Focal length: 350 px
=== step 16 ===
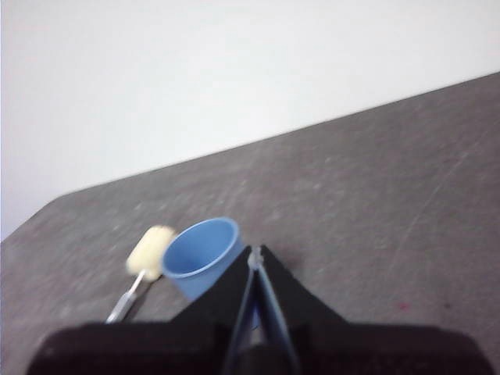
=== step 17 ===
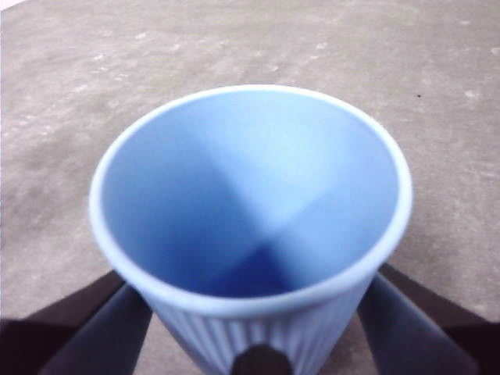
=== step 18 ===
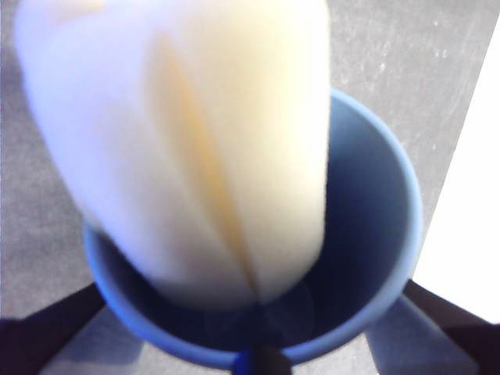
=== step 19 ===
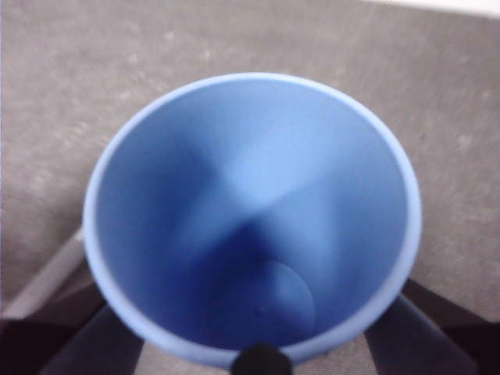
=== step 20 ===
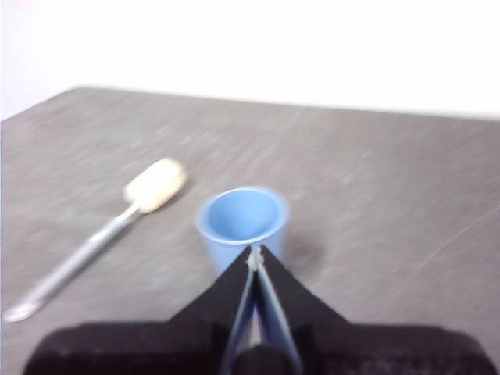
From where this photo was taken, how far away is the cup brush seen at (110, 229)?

Somewhere near 472mm.

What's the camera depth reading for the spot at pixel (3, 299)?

Close to 404mm.

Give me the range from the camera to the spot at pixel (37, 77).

1026mm from the camera.

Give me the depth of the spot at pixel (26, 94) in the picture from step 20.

Its depth is about 1032mm.

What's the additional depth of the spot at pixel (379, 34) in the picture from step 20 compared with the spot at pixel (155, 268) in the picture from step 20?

About 220mm.

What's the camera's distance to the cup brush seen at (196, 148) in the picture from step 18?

73mm.

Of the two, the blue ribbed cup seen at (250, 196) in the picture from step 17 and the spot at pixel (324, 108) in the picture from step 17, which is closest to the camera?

It looks like the spot at pixel (324, 108) in the picture from step 17 is nearer.

